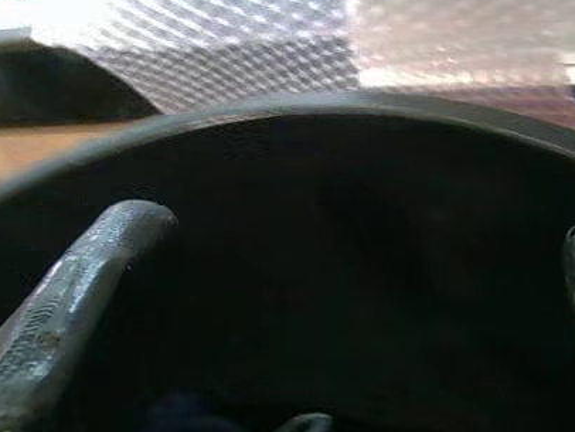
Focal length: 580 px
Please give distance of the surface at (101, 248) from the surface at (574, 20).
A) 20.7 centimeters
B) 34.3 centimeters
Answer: A
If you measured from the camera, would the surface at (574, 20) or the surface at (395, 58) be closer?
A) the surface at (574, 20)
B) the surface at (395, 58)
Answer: A
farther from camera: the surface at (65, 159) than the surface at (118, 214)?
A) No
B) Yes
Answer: B
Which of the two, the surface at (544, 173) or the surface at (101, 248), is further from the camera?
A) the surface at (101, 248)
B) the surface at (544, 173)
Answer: B
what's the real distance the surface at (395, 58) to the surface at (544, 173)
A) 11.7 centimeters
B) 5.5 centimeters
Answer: A
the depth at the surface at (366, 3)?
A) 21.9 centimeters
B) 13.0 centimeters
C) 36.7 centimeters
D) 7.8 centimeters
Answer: A
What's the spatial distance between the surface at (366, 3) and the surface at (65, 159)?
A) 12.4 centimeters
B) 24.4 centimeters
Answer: A
